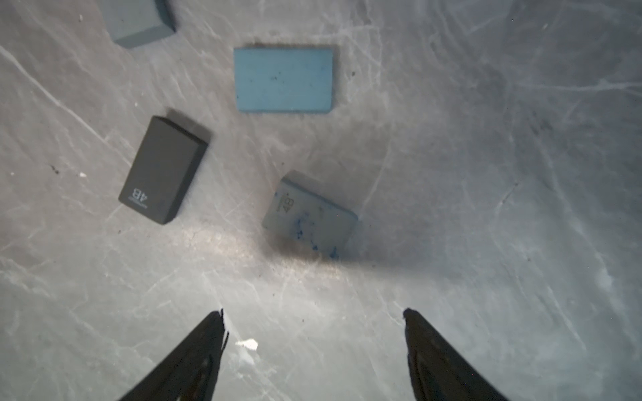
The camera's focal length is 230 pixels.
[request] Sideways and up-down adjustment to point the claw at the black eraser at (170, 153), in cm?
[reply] left by 6.9, then up by 5.7
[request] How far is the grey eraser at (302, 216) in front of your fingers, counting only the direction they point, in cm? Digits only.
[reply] 3.5
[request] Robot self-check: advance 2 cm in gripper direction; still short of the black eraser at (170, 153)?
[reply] Yes
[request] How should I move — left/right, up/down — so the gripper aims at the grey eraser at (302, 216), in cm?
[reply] left by 0.7, then up by 2.8
